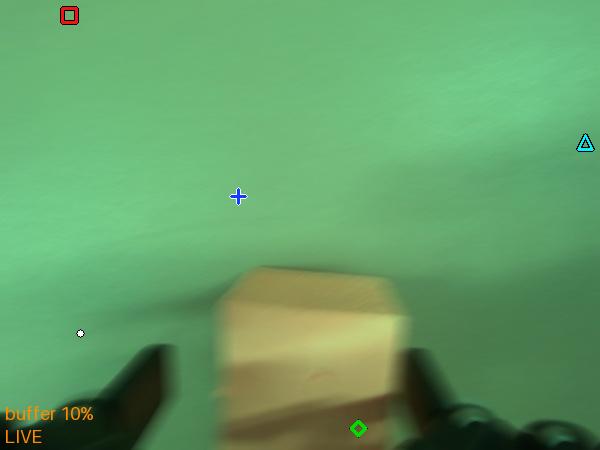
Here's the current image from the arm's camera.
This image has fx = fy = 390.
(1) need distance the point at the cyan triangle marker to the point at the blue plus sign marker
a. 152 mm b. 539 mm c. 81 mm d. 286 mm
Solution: a
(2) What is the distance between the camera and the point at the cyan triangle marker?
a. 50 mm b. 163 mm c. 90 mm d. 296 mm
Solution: b
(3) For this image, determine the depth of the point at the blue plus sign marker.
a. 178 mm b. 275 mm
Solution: a
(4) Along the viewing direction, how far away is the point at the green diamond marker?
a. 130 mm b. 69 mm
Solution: a
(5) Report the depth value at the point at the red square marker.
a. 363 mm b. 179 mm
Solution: b
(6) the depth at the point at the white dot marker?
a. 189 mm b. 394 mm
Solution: a
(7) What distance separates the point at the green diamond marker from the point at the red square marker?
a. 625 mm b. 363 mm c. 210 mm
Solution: c
